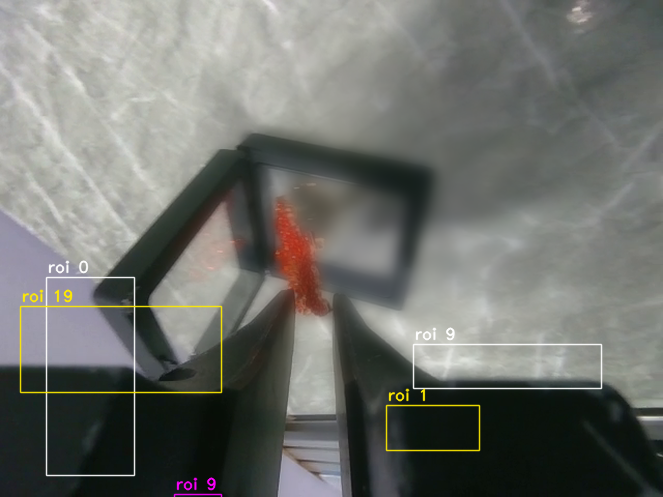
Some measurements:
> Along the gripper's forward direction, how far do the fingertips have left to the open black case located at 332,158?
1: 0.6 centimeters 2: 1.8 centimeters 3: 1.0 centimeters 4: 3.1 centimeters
4
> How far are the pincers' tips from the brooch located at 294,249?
2.0 centimeters.
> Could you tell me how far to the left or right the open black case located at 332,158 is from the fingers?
0.6 centimeters right.
